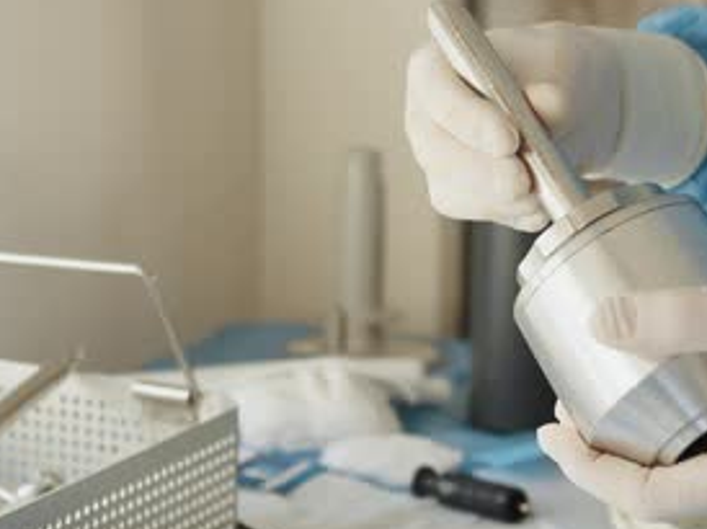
Distance (the white latex glove near 579,109, the surgical instrument near 605,269) ... 0.18 m
the surgical instrument near 605,269 depth ... 0.89 m
the spot at pixel 685,272 z distance from camera ... 0.89 m
farther object (the spot at pixel 623,321 | the white latex glove near 579,109) ... the white latex glove near 579,109
distant one of the spot at pixel 679,414, the spot at pixel 187,504 ... the spot at pixel 187,504
